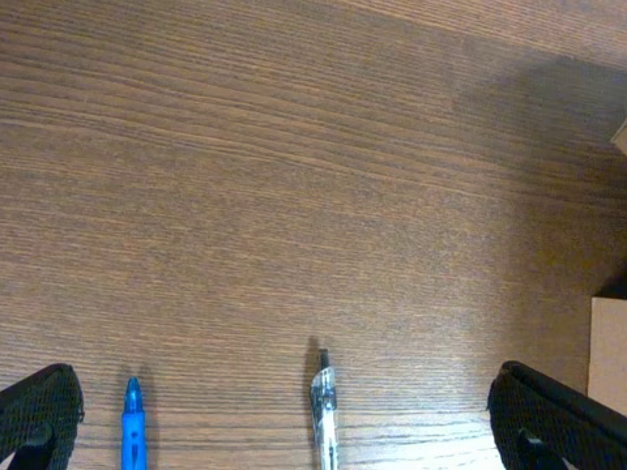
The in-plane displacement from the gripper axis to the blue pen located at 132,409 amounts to 8.0 cm left and 10.1 cm down.
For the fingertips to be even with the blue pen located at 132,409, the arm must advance 8.3 cm.
